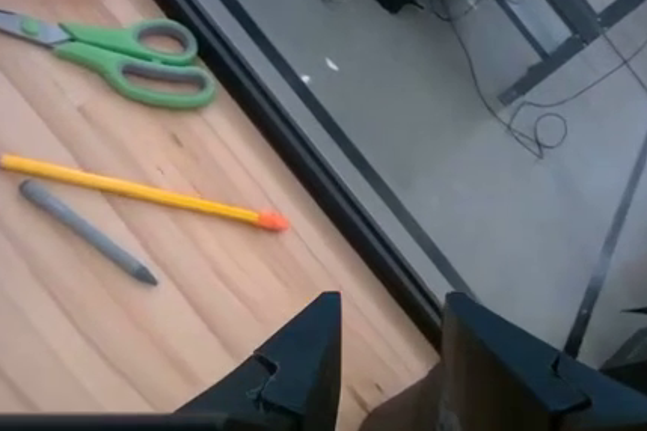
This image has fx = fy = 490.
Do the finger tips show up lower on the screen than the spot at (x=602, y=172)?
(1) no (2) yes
(2)
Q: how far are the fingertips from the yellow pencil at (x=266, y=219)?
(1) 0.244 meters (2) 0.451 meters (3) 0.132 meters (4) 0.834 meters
(1)
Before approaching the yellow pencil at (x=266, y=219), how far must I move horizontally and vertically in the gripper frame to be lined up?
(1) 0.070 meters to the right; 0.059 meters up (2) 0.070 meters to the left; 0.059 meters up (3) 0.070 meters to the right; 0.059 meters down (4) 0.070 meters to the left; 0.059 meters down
(4)
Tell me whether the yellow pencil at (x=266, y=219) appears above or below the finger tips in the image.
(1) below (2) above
(2)
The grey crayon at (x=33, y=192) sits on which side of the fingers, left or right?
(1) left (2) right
(1)
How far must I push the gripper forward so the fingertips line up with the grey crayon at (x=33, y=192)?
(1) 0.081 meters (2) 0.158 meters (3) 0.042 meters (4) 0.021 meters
(2)
